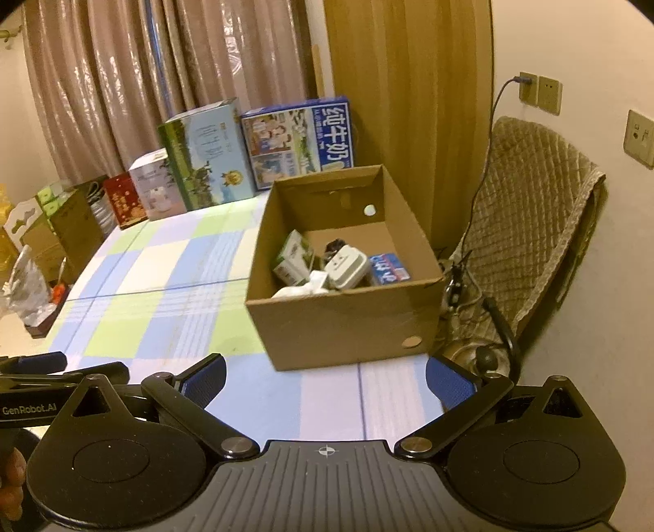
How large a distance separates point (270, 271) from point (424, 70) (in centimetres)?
72.8

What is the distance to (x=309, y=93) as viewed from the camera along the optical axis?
4.563ft

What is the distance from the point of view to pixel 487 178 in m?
0.796

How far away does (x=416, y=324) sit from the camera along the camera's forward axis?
0.342 metres

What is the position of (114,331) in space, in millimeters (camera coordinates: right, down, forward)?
(-411, 94, 486)

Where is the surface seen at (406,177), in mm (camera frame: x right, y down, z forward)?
(255, -334, 910)

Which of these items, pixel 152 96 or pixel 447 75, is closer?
pixel 447 75

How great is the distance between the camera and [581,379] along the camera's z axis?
552 mm

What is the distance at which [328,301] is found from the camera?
31.1 cm

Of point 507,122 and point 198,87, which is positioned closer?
point 507,122

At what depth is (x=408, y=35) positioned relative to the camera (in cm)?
61.1

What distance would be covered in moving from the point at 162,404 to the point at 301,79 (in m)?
1.653

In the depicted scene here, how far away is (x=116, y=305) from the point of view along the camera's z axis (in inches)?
21.32

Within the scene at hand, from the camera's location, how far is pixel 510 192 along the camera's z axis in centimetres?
69.8

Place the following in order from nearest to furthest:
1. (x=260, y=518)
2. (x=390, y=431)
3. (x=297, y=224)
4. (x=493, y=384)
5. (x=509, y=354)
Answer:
(x=260, y=518) < (x=493, y=384) < (x=390, y=431) < (x=509, y=354) < (x=297, y=224)

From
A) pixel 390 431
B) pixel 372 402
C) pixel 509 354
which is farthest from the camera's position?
pixel 509 354

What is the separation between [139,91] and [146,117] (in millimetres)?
170

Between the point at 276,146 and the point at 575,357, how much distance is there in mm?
959

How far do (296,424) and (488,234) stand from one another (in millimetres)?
789

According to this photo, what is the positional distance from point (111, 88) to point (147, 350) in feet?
5.496

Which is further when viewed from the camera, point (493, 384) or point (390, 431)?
point (390, 431)

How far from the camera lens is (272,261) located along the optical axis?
454mm

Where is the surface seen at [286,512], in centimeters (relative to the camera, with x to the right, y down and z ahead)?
(-0.6, 3.7, 3.9)
